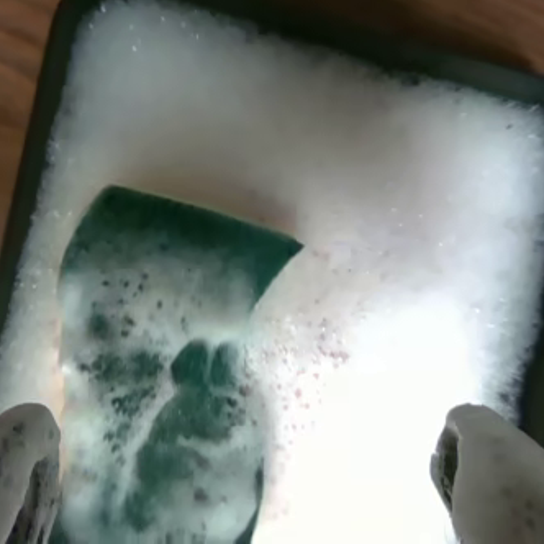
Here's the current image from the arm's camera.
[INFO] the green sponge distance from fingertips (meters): 0.074
